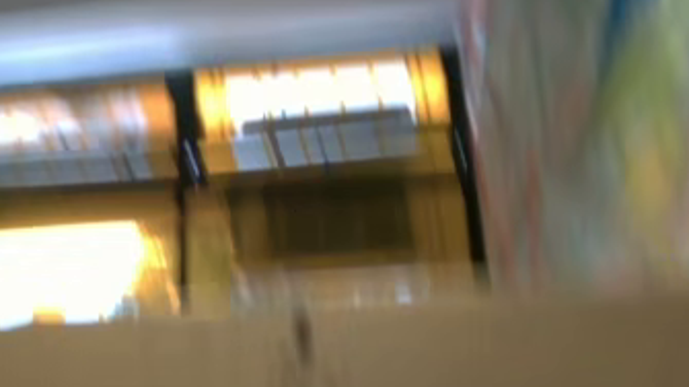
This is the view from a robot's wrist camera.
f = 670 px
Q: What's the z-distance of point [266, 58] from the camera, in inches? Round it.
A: Its depth is about 130 in.
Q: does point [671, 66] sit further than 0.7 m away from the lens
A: Yes.
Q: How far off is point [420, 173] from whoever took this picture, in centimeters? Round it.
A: About 333 cm from the camera.
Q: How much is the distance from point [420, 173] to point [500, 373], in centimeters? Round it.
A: Around 249 cm, point to point.
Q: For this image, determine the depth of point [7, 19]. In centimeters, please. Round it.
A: 280 cm or so.
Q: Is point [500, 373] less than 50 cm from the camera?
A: No.
